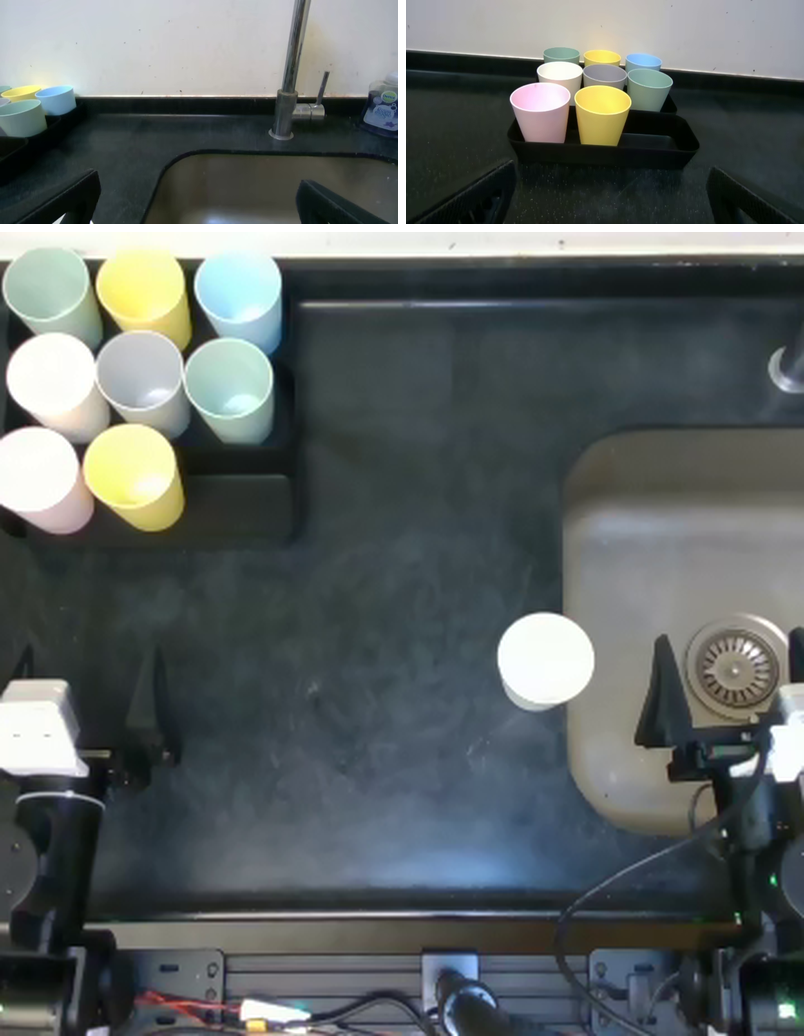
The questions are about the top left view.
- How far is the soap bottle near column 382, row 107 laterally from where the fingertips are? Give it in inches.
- right by 12.2 in
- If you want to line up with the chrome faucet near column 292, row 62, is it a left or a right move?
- right
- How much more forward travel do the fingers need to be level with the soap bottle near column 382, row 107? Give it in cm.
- 25.7 cm
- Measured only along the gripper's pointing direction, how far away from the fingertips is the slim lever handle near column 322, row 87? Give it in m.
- 0.265 m
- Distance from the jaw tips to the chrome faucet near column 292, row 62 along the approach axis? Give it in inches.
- 10.6 in
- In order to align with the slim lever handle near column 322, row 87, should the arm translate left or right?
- right
